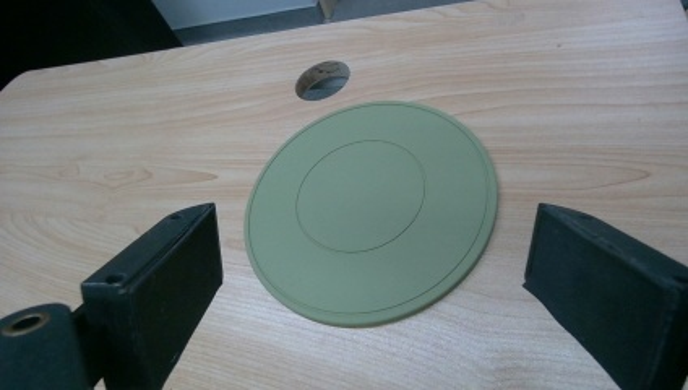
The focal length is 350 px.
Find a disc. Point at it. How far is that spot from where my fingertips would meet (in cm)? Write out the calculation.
Where the fingertips would meet: pixel (371, 215), depth ≈ 11.2 cm
Disc: pixel (370, 213), depth ≈ 21.1 cm
Ahead = object depth − fingertip depth = 21.1 − 11.2 = 9.9 cm
Right of the fingertips ≈ 0.7 cm
Down from the fingertips ≈ 0.5 cm
Straight-line distance = √(ahead² + right² + down²) = √(9.9² + 0.7² + 0.5²) = 9.9 cm
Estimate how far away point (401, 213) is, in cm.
20.4
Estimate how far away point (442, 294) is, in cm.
17.5
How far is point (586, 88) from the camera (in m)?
0.217
